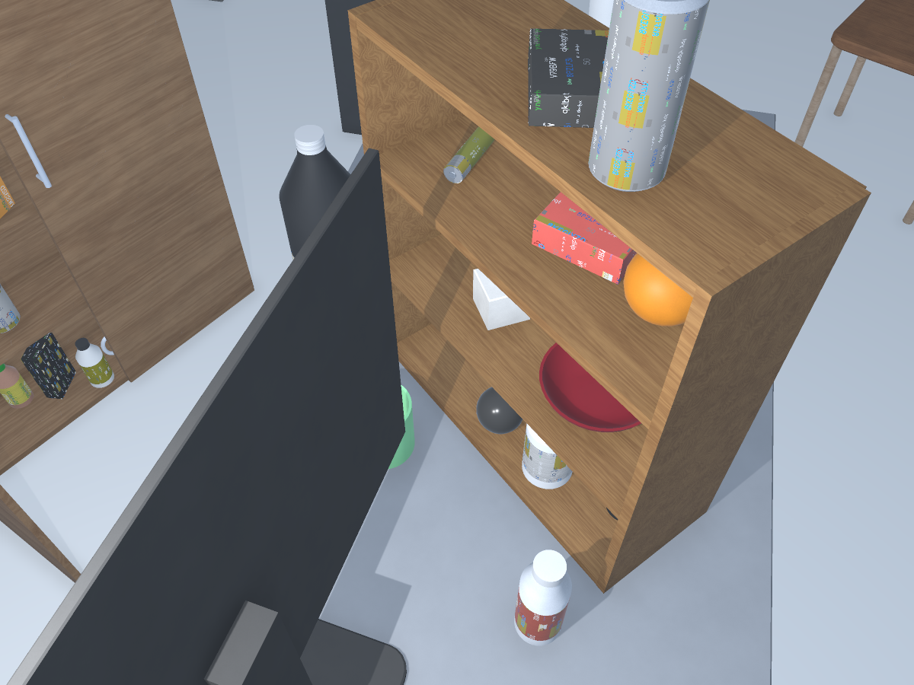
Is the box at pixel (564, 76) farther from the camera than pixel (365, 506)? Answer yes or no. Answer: no
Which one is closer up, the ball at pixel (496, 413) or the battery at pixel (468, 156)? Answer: the battery
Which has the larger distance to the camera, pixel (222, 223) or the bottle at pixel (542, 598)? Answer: pixel (222, 223)
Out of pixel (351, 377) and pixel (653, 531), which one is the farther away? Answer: pixel (653, 531)
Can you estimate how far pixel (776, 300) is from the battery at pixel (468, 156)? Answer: approximately 13.1 in
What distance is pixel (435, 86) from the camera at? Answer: approximately 24.9 in
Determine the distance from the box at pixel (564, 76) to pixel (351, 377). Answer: approximately 11.1 in
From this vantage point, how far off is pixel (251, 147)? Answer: approximately 104.0 in
